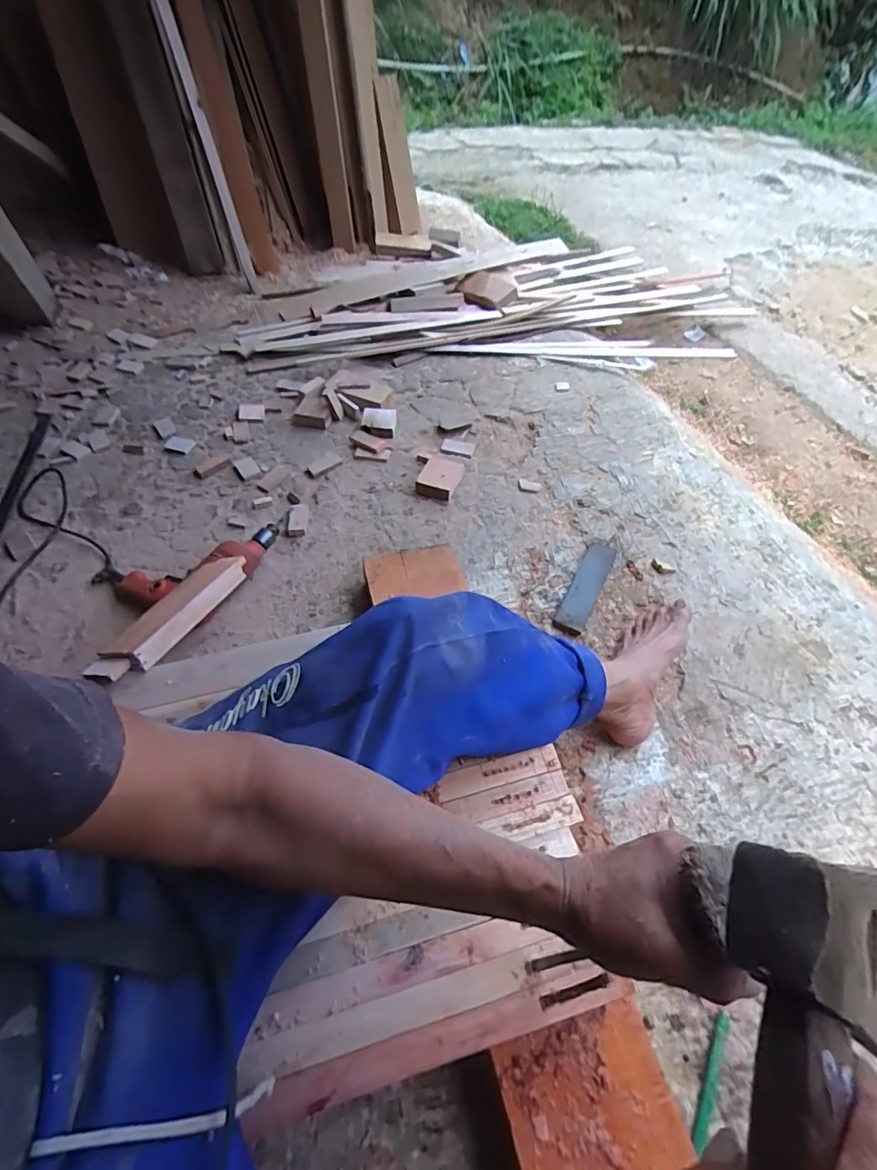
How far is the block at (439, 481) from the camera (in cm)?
103.0
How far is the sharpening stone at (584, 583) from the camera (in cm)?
88.7
